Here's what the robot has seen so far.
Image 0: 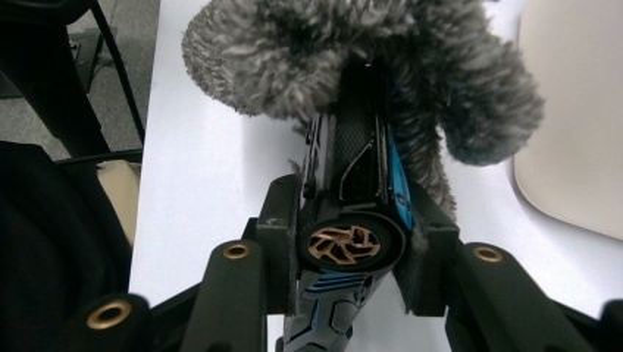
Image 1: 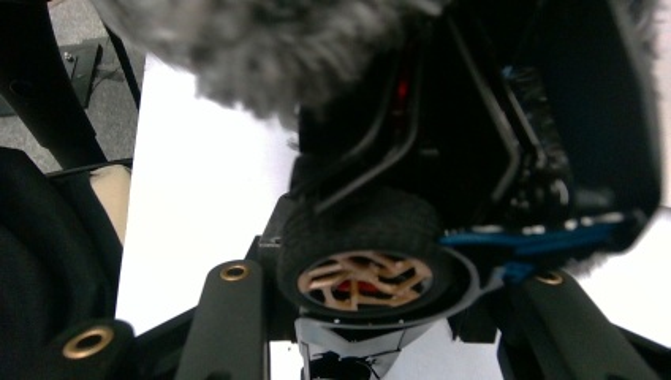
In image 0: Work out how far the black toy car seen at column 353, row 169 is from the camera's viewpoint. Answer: 7.5 cm
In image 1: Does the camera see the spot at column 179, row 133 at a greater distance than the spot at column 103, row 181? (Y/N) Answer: N
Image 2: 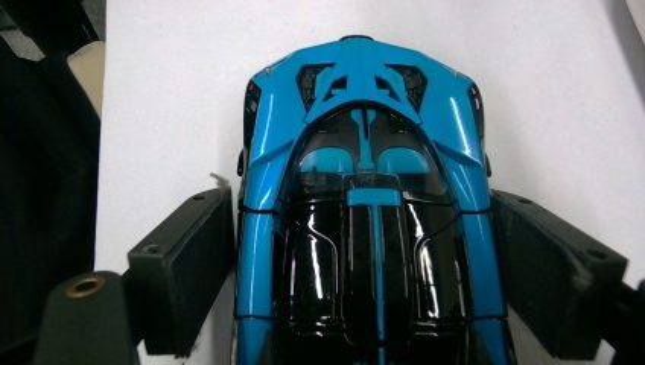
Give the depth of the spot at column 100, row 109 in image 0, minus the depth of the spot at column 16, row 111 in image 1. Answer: 68.1 cm
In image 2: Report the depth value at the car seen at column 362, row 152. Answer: 7.6 cm
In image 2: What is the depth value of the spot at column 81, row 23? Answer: 37.9 cm
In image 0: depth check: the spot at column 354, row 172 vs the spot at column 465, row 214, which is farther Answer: The spot at column 465, row 214
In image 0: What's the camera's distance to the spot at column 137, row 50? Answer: 119.7 cm
